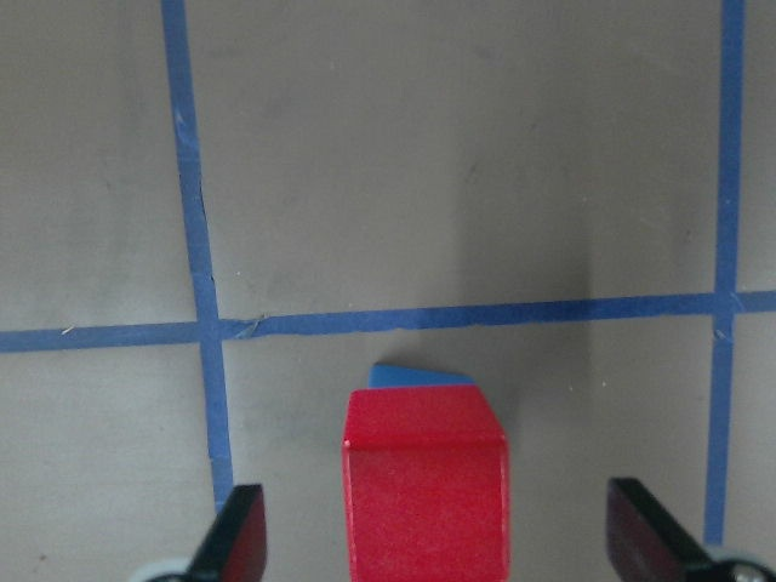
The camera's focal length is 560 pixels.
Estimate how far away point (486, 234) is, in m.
0.252
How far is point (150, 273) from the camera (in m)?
0.253
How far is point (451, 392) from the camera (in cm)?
21.5
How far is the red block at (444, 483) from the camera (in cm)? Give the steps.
True size ~ 4.9 cm
Opposite edges: (345, 485), (507, 483)
Size in the image = sqrt((507 - 345)**2 + (485 - 483)**2) = 162 px
Distance = focal length * true size / size in the image = 560 * 4.9 / 162 = 16.9 cm
